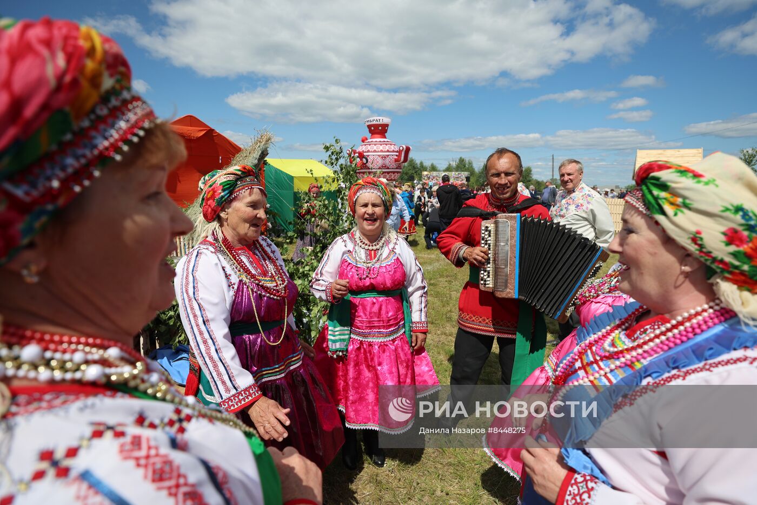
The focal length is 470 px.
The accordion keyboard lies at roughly 2.39m from the camera.
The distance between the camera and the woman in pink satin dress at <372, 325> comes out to 2.31m.
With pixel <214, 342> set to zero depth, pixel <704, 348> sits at -0.51m.
